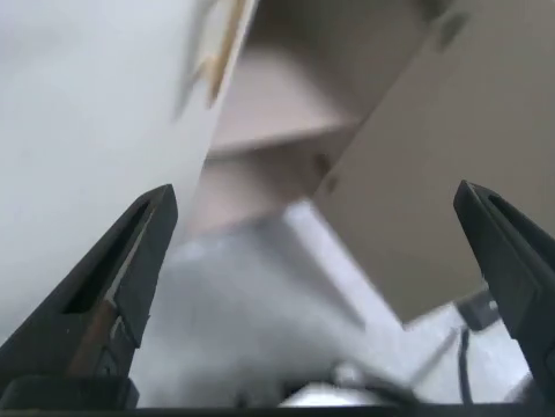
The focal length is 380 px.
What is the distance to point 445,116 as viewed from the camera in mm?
653

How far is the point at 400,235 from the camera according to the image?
82.3 cm

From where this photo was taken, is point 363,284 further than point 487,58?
Yes

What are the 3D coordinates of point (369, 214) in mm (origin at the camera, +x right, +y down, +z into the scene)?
(218, 15, 880)

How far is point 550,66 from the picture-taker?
51.0cm

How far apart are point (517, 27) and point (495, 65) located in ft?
0.185

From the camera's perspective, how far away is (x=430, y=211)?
74.2cm

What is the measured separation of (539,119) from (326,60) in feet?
1.480

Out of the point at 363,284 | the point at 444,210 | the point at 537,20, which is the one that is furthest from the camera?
the point at 363,284

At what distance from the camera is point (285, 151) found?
1.038 meters

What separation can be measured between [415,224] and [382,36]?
377mm

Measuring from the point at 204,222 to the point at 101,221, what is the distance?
1.250 feet

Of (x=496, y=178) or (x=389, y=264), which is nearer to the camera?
(x=496, y=178)

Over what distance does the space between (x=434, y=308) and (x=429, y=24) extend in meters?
0.567

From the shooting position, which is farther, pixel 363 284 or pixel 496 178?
pixel 363 284

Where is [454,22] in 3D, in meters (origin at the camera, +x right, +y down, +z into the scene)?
(0.283, -0.295, 0.588)

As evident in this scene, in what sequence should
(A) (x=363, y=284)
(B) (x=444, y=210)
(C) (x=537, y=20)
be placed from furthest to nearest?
(A) (x=363, y=284), (B) (x=444, y=210), (C) (x=537, y=20)

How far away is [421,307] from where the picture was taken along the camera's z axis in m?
0.847

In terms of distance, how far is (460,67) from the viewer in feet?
1.980

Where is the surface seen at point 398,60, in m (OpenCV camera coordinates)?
(0.227, -0.276, 0.698)

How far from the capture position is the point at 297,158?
3.349 ft

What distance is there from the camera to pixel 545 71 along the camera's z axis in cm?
51.7

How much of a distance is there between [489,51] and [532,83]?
3.18 inches
